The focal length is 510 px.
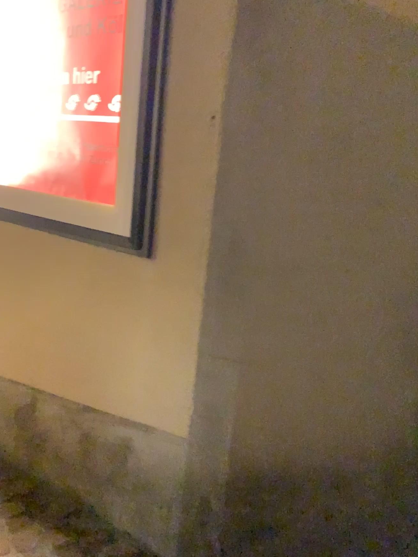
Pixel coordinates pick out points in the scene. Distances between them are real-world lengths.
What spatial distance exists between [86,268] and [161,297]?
36 cm

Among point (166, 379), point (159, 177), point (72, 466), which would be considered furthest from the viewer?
point (72, 466)

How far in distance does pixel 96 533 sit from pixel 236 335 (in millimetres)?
889

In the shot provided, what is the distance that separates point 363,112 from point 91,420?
1.34 m

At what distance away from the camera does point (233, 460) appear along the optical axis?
1.50 metres

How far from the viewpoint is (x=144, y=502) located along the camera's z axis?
1667 millimetres

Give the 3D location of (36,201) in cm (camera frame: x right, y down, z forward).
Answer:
(-62, -28, 183)

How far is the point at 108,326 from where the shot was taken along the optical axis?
5.52 ft

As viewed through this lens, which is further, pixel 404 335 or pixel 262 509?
pixel 404 335

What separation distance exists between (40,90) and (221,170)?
103cm

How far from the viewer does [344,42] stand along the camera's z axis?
52.0 inches

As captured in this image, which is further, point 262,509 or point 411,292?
point 411,292

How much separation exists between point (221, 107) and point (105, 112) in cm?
56

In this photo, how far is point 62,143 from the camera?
1.89m

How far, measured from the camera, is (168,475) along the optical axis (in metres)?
1.58

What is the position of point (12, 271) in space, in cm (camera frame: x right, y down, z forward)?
(-79, -3, 203)

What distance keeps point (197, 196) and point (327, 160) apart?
368mm

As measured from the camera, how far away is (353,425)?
171 cm

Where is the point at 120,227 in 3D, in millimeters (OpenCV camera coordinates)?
(-269, -154, 1547)

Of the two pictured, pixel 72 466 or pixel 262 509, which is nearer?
pixel 262 509

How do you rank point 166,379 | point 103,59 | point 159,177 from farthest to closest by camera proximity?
point 103,59 → point 166,379 → point 159,177

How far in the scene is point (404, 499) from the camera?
1.93 meters

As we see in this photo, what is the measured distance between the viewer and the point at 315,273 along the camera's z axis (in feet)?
4.81
